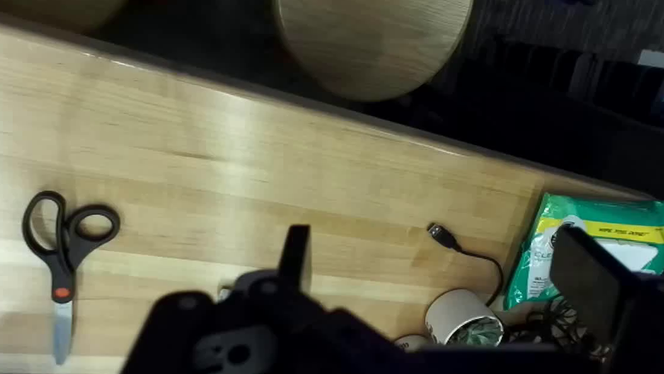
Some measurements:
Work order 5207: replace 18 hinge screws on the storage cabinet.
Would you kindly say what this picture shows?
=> The picture shows a light wooden work surface seen from above, with several everyday items on it and dark gripper parts in the foreground.
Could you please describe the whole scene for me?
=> A pale wooden surface runs across the view, with a few items spread out on it and dark gripper parts along the lower edge. Beyond the edge of the surface, the area is dark, with round wooden tops visible there.
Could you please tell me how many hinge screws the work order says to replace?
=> The work order says to replace 18 hinge screws.
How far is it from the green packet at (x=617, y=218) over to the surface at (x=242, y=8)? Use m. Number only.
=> 1.03
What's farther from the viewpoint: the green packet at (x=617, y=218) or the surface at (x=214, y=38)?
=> surface at (x=214, y=38)
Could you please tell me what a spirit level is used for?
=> A spirit level is used to check whether a surface is perfectly horizontal or vertical.
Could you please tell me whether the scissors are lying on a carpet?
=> No, the scissors are lying on a light wooden surface.
